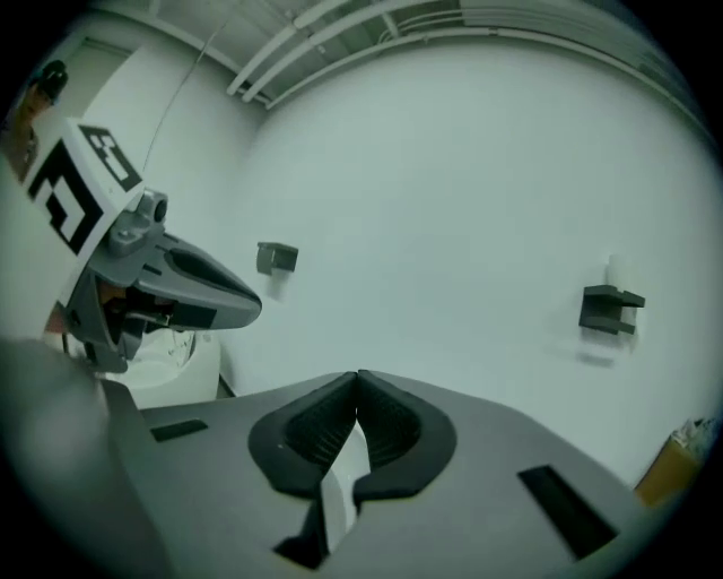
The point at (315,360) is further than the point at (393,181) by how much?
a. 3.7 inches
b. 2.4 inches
a
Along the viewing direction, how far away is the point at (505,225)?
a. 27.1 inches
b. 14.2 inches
b
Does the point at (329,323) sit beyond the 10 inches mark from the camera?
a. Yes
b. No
a
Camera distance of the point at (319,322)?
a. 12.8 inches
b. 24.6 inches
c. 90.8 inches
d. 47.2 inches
b
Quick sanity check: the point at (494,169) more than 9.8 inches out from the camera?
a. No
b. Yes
b
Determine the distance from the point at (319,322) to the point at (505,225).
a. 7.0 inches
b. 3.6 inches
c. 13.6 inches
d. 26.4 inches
d
